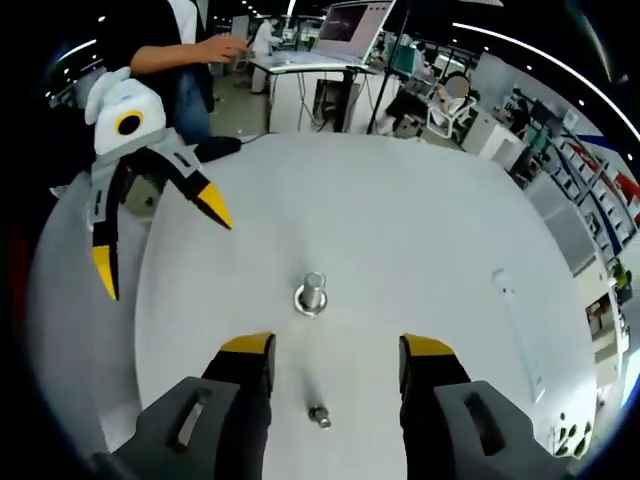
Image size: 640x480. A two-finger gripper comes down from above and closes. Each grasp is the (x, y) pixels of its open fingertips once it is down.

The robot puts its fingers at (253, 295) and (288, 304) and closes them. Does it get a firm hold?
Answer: No

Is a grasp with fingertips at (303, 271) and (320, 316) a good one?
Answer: Yes

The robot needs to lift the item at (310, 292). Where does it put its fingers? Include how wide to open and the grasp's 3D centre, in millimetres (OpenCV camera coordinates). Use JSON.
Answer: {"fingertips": [[292, 286], [332, 295]], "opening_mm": 41, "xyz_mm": [-17, 47, 209]}

